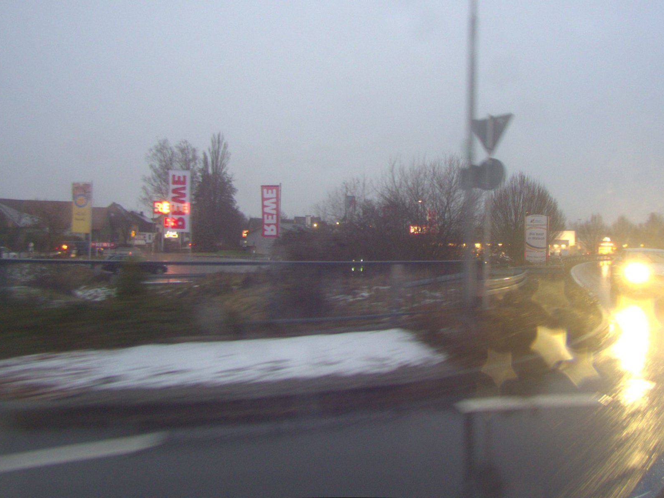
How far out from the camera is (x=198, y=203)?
2938 inches

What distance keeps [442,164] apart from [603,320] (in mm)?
21393

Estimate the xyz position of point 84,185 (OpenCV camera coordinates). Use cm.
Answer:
(-2038, -502, 3482)

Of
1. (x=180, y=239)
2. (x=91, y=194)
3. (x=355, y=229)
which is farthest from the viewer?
(x=180, y=239)

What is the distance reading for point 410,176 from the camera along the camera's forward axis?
811 inches

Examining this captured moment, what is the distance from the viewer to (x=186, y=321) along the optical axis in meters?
16.6

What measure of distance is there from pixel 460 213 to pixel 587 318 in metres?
15.0

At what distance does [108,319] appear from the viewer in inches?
231

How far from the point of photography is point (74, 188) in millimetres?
34717

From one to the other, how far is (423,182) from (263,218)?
16.3 meters

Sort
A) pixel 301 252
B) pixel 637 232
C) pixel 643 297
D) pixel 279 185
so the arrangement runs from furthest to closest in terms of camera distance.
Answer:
pixel 637 232 → pixel 279 185 → pixel 643 297 → pixel 301 252

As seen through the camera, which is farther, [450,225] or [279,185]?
[279,185]

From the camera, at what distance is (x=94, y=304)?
6065mm

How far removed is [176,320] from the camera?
17130 mm

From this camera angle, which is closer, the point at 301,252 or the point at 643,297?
the point at 301,252

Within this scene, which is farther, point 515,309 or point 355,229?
point 355,229

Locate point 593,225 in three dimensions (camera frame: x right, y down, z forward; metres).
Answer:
(39.21, -3.33, 60.22)

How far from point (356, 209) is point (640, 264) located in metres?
13.5

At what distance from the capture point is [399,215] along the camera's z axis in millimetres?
21290

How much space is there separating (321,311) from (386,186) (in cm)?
1282

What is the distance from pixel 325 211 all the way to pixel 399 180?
13.8 feet

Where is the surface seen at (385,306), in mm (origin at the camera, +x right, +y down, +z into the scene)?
(1360, 1405, 10363)

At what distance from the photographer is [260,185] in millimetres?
32470
